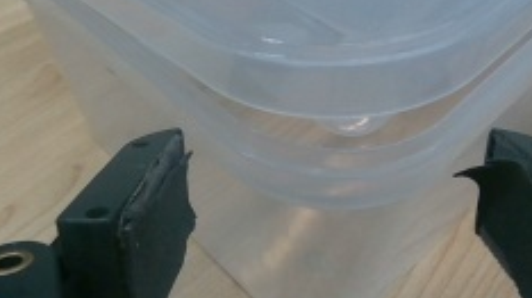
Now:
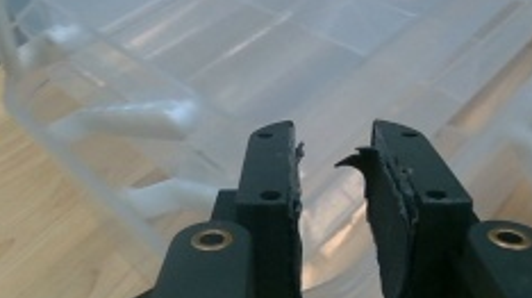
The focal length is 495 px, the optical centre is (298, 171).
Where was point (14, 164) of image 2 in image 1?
out of view
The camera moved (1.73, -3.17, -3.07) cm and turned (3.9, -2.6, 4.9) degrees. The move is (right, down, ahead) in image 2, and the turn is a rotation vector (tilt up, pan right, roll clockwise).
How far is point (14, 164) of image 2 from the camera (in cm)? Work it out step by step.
Match in image 1: out of view, so can't triangulate
Estimated depth ~ 32.5 cm
